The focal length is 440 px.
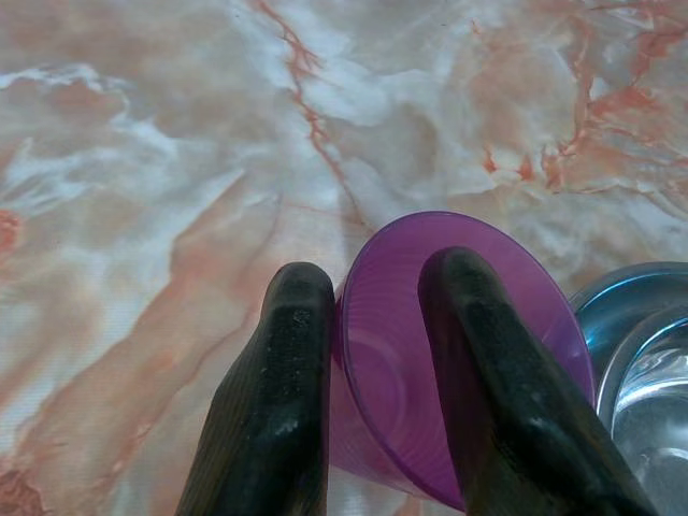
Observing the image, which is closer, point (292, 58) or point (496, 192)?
point (496, 192)

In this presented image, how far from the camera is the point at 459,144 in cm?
26.1

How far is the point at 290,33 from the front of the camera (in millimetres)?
288

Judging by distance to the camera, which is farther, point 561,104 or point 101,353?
point 561,104

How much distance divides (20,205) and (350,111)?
0.579 ft

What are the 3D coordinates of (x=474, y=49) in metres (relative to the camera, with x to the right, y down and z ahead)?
(0.095, -0.145, 0.311)

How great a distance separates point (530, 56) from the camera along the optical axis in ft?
1.044

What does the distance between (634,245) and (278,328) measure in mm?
247

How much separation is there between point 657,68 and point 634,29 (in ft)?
0.159

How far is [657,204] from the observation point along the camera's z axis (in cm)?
26.3

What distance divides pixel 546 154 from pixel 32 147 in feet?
0.939

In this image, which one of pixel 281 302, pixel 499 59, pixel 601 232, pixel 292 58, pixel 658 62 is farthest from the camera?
pixel 658 62

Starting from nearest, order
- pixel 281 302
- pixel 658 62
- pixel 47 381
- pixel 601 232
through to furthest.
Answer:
pixel 281 302 → pixel 47 381 → pixel 601 232 → pixel 658 62

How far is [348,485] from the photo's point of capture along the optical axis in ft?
0.537

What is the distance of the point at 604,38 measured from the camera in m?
0.348

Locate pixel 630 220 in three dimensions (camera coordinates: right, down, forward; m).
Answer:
(0.169, -0.018, 0.253)

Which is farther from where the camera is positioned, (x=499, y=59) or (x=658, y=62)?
(x=658, y=62)

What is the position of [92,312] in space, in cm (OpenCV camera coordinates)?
(-10.5, 2.5, 18.1)

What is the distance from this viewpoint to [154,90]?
0.246 m

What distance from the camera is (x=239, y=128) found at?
24.1 centimetres

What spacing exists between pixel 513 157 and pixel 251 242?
0.166 metres

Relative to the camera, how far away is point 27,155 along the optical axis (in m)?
0.213

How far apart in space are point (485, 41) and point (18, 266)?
0.321 meters
